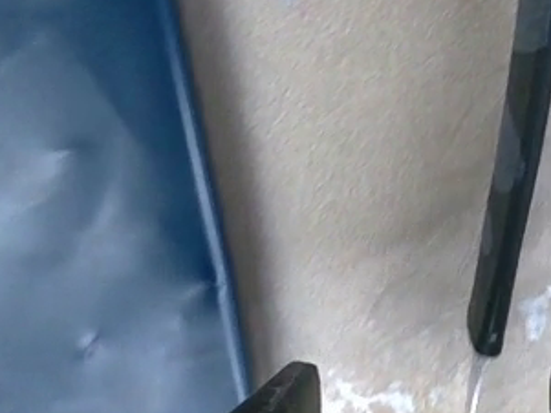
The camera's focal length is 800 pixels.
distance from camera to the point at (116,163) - 17.1 cm.
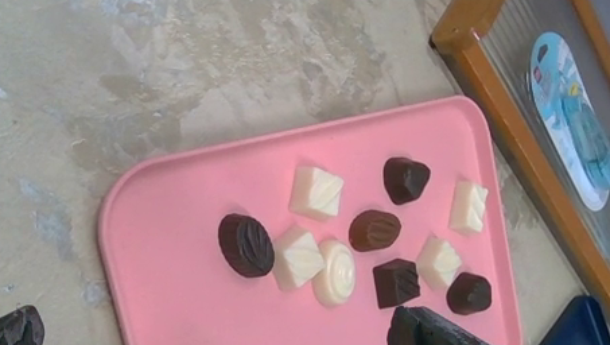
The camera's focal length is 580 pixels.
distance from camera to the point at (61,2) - 25.5 cm.
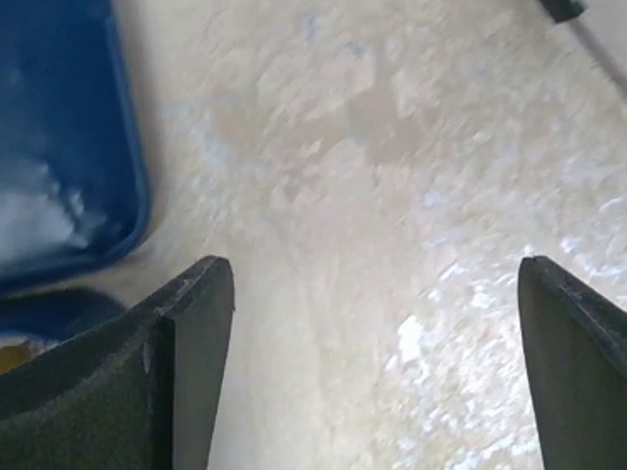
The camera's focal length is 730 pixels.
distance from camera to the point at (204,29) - 25.4 cm.
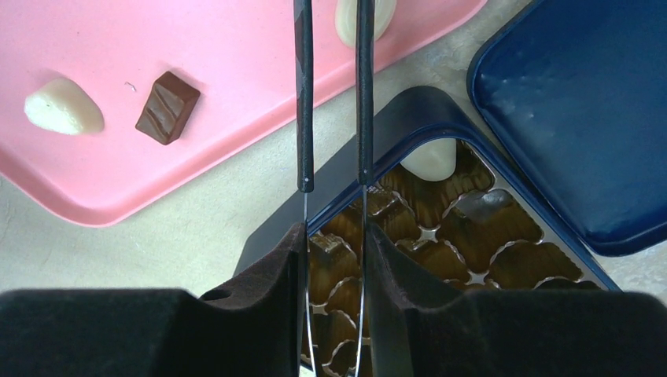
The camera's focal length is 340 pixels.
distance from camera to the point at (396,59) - 16.3 cm.
